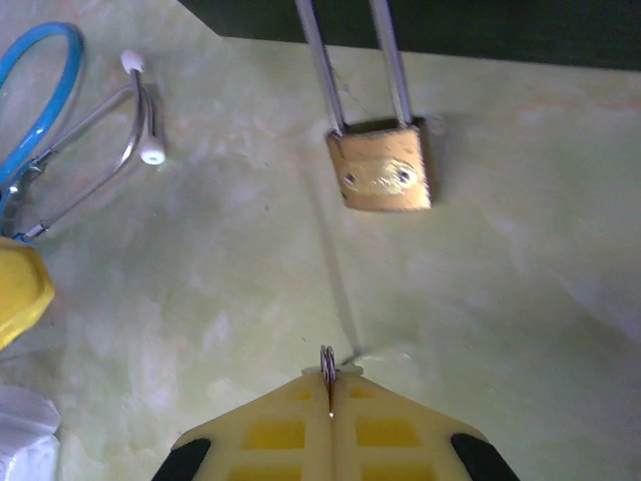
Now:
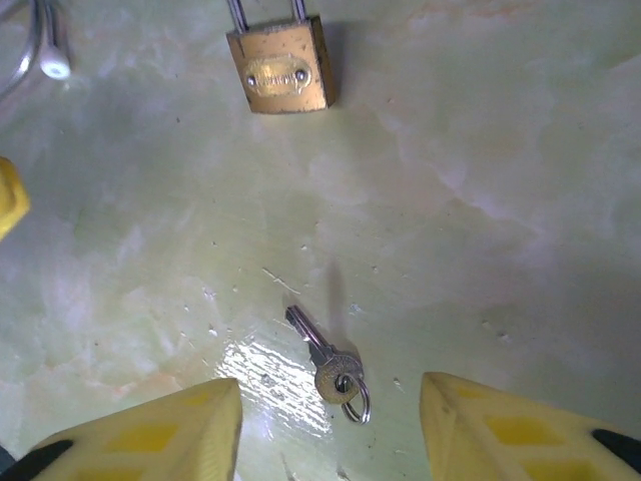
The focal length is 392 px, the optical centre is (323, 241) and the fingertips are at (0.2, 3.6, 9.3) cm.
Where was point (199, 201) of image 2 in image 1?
[288, 294]
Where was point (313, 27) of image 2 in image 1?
[420, 133]
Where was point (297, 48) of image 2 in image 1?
[402, 153]
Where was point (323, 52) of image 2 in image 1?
[428, 156]
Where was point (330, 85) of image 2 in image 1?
[433, 185]
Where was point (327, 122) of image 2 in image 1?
[427, 219]
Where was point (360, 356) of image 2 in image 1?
out of view
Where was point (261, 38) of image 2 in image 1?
[364, 142]
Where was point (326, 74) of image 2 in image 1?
[430, 176]
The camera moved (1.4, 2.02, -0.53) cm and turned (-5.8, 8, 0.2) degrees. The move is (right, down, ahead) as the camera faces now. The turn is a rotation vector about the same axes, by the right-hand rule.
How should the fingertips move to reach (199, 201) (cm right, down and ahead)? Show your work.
In image 1: (288, 294)
Lens distortion: small
Corrected for the turn = (288, 294) rotated by (5.8, -8, -0.2) degrees = (232, 255)
Shift in y = 255 - 201 = 54 px
Pixels from centre = 255 - 241 = 14 px
Depth = (focal length × move down - pixels from centre × move ahead) / shift = (392 × 2.02 - 14 × (-0.53)) / 54 = (791.84 - (-7.42)) / 54 = 799.26 / 54 = 14.8 cm
Right of the camera = (x - centre x) × depth / focal length = (199 - 323) × 14.8 / 392 = -4.7 cm
Down from the camera = (y - centre y) × depth / focal length = (201 - 241) × 14.8 / 392 = -1.5 cm
From the fingertips = (right, down, depth) - fingertips = (-4.7, -1.5, 14.8) - (0.2, 3.6, 9.3) = (-4.9, -5.1, 5.5) cm
Between the fingers? no
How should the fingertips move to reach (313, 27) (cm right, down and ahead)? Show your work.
In image 1: (420, 133)
Lens distortion: small
Corrected for the turn = (420, 133) rotated by (5.8, -8, -0.2) degrees = (365, 92)
Shift in y = 92 - 27 = 65 px
Pixels from centre = 92 - 241 = -149 px
Depth = (focal length × move down - pixels from centre × move ahead) / shift = (392 × 2.02 - (-149) × (-0.53)) / 65 = (791.84 - 78.97) / 65 = 712.87 / 65 = 11.0 cm
Right of the camera = (x - centre x) × depth / focal length = (313 - 323) × 11.0 / 392 = -0.3 cm
Down from the camera = (y - centre y) × depth / focal length = (27 - 241) × 11.0 / 392 = -6.0 cm
From the fingertips = (right, down, depth) - fingertips = (-0.3, -6.0, 11.0) - (0.2, 3.6, 9.3) = (-0.5, -9.6, 1.7) cm
Between the fingers? no
